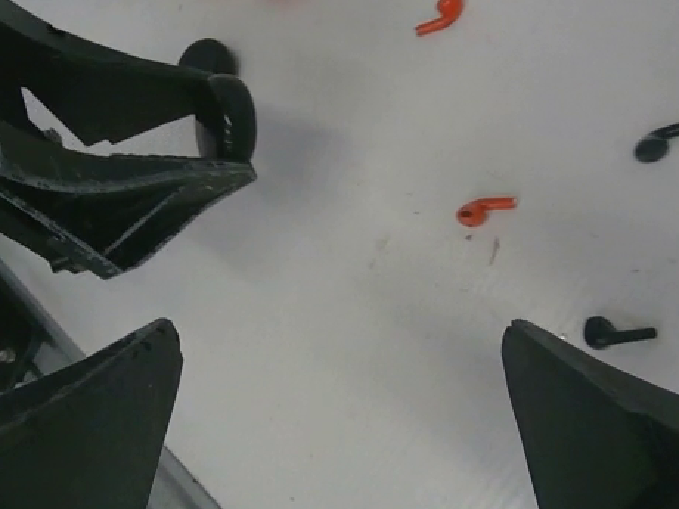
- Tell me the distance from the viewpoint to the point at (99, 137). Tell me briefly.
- Roughly 30 cm.
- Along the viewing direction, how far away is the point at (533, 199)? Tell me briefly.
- Depth: 31 cm.
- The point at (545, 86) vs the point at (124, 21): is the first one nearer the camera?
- Yes.
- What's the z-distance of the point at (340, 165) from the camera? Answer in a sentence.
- I'd estimate 37 cm.
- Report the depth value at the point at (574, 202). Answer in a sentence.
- It's 30 cm away.
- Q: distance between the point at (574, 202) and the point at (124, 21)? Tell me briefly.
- Around 40 cm, point to point.
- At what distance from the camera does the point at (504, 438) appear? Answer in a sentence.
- It's 30 cm away.
